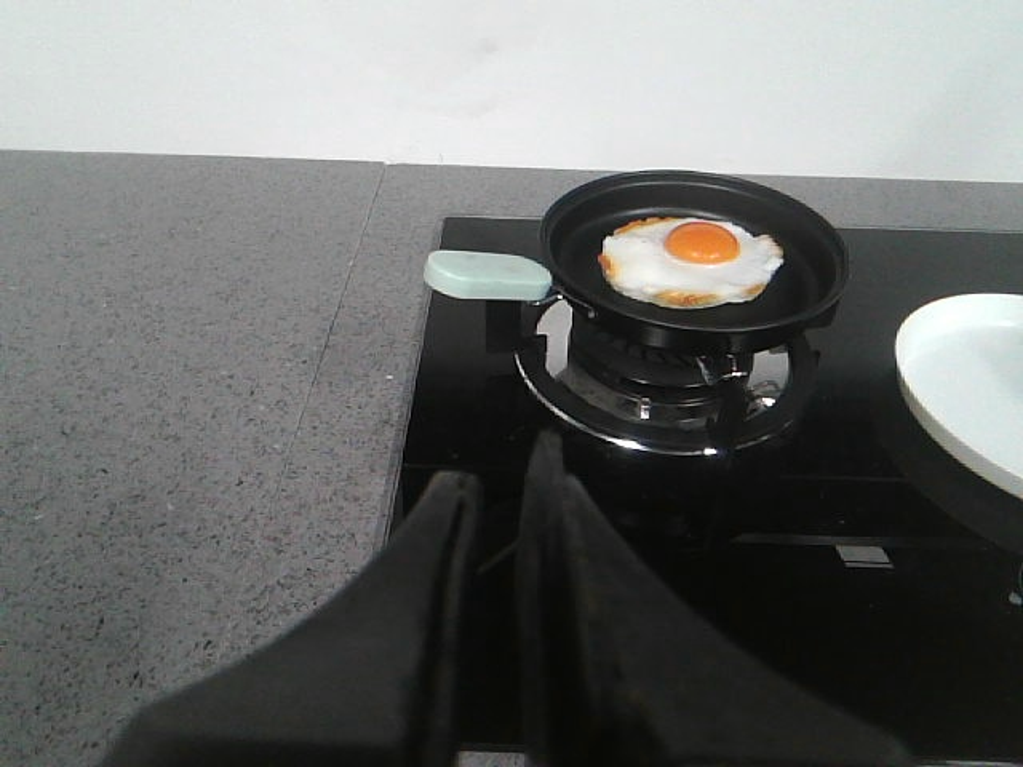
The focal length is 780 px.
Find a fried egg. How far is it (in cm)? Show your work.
Position in the image: (665, 262)
Edge pixels: (600, 262), (782, 262)
Size in pixels = 782 - 600 = 182 px
Physical size ≈ 10.2 cm
Distance from the camera = focal length * physical size / size in pixels = 780 * 10.2 / 182 = 43.7 cm
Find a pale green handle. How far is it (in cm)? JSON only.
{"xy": [456, 272], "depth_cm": 34.5}
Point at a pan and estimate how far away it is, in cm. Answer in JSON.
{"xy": [801, 296], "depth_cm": 41.7}
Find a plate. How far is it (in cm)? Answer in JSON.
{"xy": [961, 342], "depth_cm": 48.7}
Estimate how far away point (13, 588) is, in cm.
35.0
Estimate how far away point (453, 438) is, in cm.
42.4
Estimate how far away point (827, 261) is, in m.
0.424
